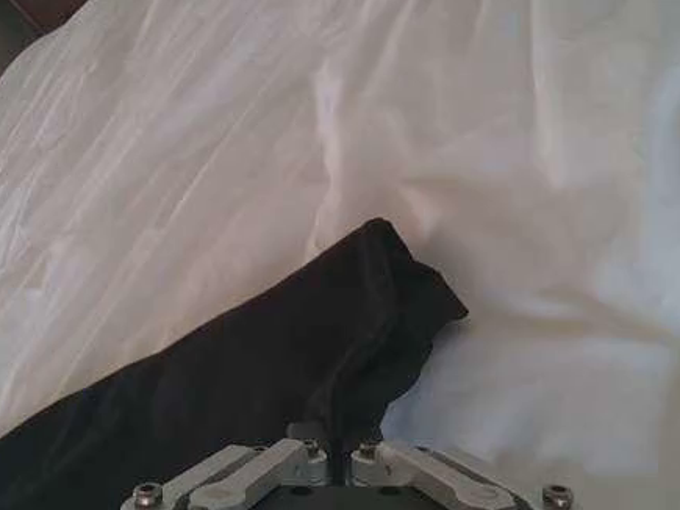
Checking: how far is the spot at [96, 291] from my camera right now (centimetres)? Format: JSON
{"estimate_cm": 47.2}
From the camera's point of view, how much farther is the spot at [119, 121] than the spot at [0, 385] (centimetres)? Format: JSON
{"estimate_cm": 24.0}
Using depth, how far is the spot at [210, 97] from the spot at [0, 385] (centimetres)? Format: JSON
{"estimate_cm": 32.3}
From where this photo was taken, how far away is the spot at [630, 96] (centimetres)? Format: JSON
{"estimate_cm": 29.2}
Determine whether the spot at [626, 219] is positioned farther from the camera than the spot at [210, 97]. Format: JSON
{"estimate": false}
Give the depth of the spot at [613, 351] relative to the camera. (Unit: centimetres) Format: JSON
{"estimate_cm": 22.4}
